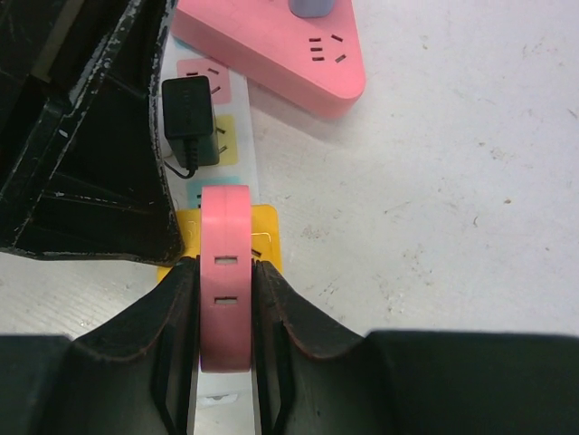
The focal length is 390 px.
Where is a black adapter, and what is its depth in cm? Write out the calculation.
Position in the image: (188, 108)
Opposite edges: (183, 77), (194, 172)
Apparent size = sqrt((194 - 183)^2 + (172 - 77)^2) = 96 px
True size: about 5.1 cm
Distance from the camera = focal length * true size / apparent size = 390 * 5.1 / 96 = 20.7 cm
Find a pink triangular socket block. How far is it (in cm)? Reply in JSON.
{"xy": [295, 53], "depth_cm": 23.5}
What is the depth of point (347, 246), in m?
0.277
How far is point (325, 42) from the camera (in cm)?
23.8
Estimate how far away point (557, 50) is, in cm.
30.3
